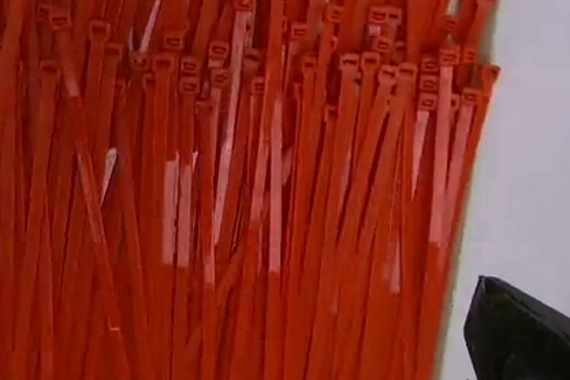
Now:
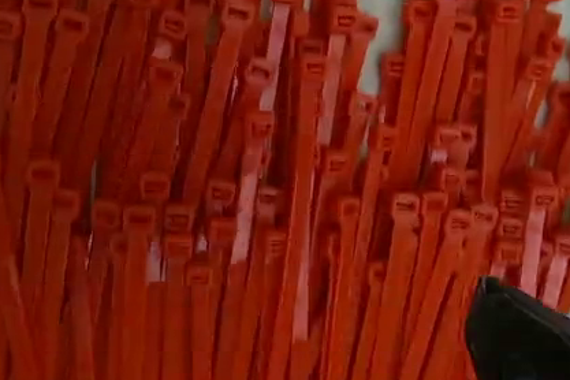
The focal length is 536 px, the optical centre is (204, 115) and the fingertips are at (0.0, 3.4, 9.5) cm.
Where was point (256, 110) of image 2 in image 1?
out of view
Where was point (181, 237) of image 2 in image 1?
[191, 78]
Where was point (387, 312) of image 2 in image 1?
[339, 143]
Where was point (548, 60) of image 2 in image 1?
out of view
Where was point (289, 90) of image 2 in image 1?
out of view
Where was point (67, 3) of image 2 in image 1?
out of view
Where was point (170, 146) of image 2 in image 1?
[183, 16]
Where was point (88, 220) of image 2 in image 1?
[128, 65]
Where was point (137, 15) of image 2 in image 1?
out of view
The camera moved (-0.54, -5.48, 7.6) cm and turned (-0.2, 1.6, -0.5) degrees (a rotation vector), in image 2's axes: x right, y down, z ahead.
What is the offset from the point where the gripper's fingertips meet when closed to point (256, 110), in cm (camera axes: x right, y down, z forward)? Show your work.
Match in image 1: out of view, so can't triangulate
Estimated depth: about 16.7 cm
Right of the camera = (x - centre x) * depth / focal length = (256 - 204) * 16.7 / 536 = 1.6 cm
Down from the camera = (y - centre y) * depth / focal length = (110 - 115) * 16.7 / 536 = -0.2 cm
From the fingertips = (right, down, depth) - fingertips = (1.6, -0.2, 16.7) - (0.0, 3.4, 9.5) = (1.6, -3.6, 7.2) cm
Between the fingers? no
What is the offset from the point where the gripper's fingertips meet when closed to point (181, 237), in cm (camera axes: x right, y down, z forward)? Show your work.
Match in image 1: (191, 78)
Lens distortion: small
Corrected for the turn = (191, 78) rotated by (0.2, -1.6, 0.5) degrees = (176, 76)
Shift in y = 76 - 237 = -161 px
Pixels from centre = 76 - 115 = -39 px
Depth = (focal length * move down - pixels from centre * move ahead) / shift = (536 * (-5.48) - (-39) * 7.6) / (-161) = (-2937.28 - (-296.4)) / (-161) = -2640.88 / (-161) = 16.4 cm
Right of the camera = (x - centre x) * depth / focal length = (181 - 204) * 16.4 / 536 = -0.7 cm
Down from the camera = (y - centre y) * depth / focal length = (237 - 115) * 16.4 / 536 = 3.7 cm
From the fingertips = (right, down, depth) - fingertips = (-0.7, 3.7, 16.4) - (0.0, 3.4, 9.5) = (-0.7, 0.3, 6.9) cm
Between the fingers? no
